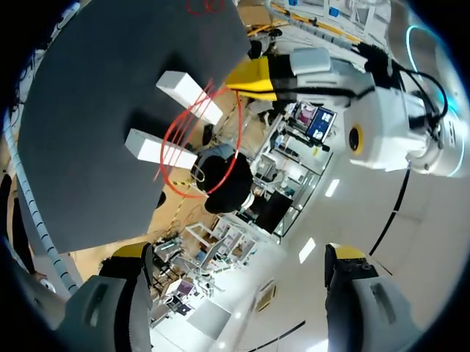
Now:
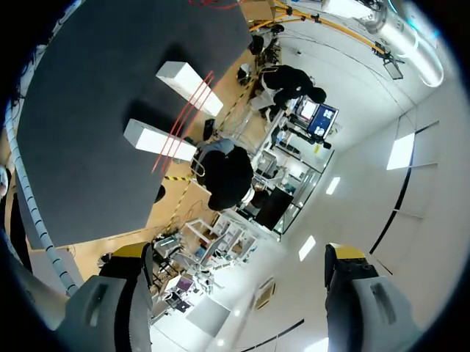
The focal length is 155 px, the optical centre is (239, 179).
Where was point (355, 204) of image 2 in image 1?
[354, 206]
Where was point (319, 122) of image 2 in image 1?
[317, 126]
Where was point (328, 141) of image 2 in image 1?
[327, 143]
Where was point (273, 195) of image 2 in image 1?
[273, 198]
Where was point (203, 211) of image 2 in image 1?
[203, 215]
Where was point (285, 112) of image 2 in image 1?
[283, 116]
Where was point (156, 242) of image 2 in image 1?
[156, 246]
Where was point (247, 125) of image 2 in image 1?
[246, 129]
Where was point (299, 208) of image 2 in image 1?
[298, 211]
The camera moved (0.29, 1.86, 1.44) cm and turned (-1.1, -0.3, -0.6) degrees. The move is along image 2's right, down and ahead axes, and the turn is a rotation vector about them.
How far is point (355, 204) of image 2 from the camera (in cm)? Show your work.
Match in image 1: (354, 206)
Lens distortion: too large to triangulate
Depth ~ 232.0 cm
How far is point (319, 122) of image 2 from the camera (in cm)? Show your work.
Match in image 1: (317, 126)
Lens distortion: too large to triangulate
Depth ~ 215.8 cm
